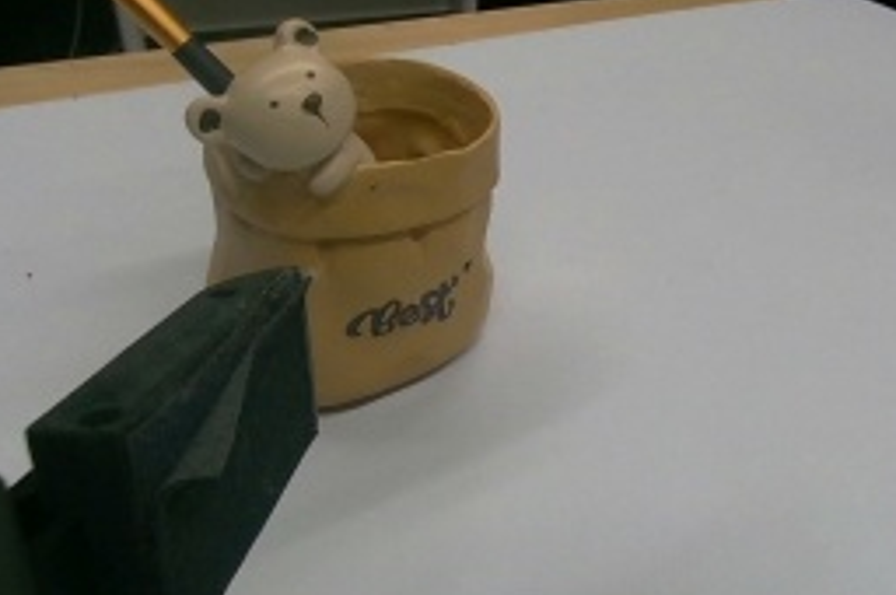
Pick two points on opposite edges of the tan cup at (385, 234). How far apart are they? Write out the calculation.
Physical size ~ 7.0 cm
Edges: (218, 234), (484, 234)
Size in pixels = 484 - 218 = 266 px
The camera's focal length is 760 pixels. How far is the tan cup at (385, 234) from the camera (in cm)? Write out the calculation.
Distance = focal length * physical size / size in pixels = 760 * 7.0 / 266 = 20.0 cm
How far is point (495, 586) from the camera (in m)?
0.179
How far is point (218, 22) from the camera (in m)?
1.615
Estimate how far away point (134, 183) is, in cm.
30.0
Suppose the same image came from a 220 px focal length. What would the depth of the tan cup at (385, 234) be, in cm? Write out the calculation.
Distance = focal length * physical size / size in pixels = 220 * 7.0 / 266 = 5.8 cm
